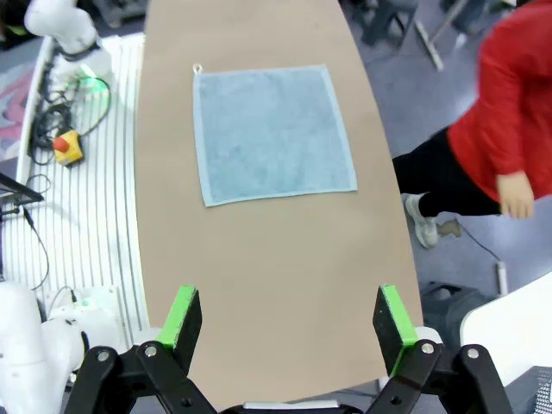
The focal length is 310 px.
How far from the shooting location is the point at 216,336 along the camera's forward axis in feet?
1.958

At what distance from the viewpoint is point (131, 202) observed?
767mm

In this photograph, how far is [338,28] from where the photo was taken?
80.3cm

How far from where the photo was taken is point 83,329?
0.533 m

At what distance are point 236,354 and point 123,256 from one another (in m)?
0.389

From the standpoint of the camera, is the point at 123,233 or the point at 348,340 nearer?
the point at 348,340

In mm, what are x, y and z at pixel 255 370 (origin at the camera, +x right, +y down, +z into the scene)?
(-46, 324, 592)

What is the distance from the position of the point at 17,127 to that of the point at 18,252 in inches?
15.20

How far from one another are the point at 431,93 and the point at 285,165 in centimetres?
177.4

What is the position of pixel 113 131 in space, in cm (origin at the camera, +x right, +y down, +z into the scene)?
(-48.0, -24.2, 80.2)

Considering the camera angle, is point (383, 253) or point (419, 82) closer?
point (383, 253)

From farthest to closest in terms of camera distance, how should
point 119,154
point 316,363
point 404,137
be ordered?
point 404,137 → point 119,154 → point 316,363

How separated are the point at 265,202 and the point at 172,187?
0.204m

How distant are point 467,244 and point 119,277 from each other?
1.869 metres

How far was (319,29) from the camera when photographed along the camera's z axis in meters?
0.790

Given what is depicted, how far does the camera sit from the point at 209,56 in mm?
729

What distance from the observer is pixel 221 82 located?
0.716m

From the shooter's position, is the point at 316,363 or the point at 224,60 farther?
the point at 224,60

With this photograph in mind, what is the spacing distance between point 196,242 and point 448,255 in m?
1.589

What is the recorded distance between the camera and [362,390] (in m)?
1.449

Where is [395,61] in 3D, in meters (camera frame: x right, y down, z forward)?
(0.829, -1.078, 1.915)

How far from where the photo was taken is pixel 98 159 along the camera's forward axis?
780mm

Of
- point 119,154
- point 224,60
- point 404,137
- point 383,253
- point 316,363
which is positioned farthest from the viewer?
point 404,137
